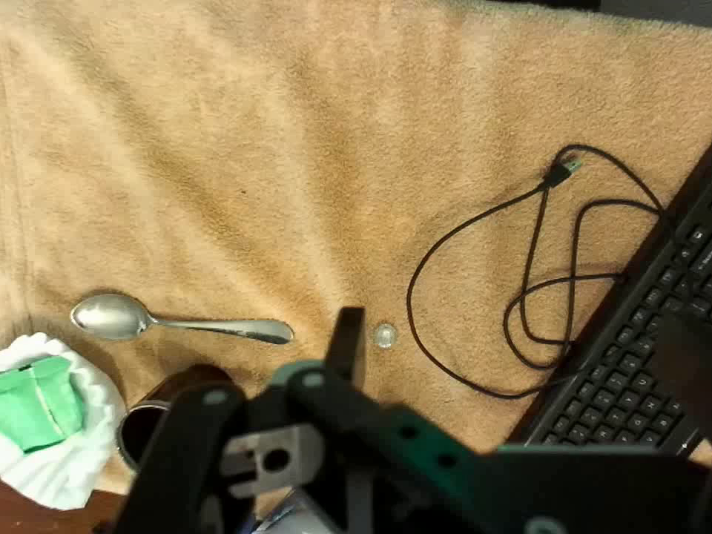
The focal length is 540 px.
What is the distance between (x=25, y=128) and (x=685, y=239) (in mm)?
545

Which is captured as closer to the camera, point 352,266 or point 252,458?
point 252,458

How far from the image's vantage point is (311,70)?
1.402ft

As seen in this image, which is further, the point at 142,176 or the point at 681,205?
the point at 142,176

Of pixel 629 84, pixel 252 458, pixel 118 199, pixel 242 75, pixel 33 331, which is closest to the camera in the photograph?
pixel 252 458

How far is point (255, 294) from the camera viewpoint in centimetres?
49.0

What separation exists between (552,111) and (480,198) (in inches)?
3.32

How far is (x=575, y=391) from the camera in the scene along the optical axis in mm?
438

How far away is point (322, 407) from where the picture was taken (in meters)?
0.103

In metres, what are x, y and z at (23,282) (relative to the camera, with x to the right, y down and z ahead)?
(-0.305, 0.014, 0.534)

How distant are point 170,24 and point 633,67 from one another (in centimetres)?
35.3

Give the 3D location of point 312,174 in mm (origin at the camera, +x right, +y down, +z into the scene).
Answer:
(-35, -75, 450)

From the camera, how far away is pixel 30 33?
1.524 ft

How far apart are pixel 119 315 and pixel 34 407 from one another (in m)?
0.124

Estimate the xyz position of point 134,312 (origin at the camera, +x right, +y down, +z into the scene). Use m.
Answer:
(-0.196, 0.041, 0.506)

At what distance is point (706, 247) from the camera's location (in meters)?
0.393

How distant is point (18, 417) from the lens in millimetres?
534

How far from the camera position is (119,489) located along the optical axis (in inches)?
23.06

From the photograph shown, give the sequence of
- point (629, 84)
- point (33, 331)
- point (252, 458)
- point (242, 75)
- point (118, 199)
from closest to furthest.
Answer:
point (252, 458)
point (629, 84)
point (242, 75)
point (118, 199)
point (33, 331)

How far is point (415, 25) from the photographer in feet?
1.323

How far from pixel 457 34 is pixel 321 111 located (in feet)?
0.389

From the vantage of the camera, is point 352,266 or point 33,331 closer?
point 352,266

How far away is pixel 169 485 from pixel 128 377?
1.628 ft
